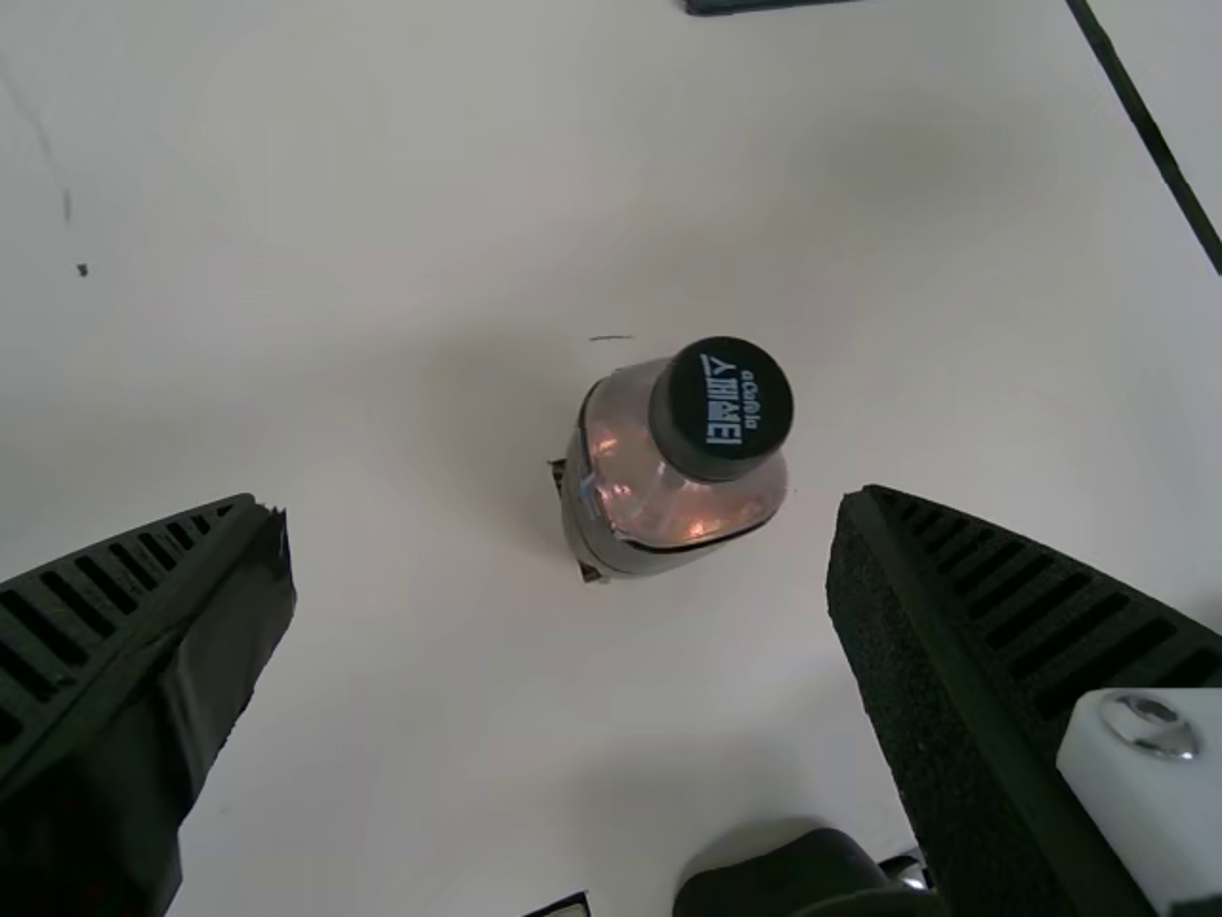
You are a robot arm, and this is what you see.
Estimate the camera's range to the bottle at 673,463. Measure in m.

Roughly 0.217 meters.

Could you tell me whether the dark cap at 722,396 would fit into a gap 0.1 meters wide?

yep

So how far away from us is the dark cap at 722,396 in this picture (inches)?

Somewhere near 8.1 inches.

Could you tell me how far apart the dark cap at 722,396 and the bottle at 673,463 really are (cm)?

That's roughly 2.5 centimeters.

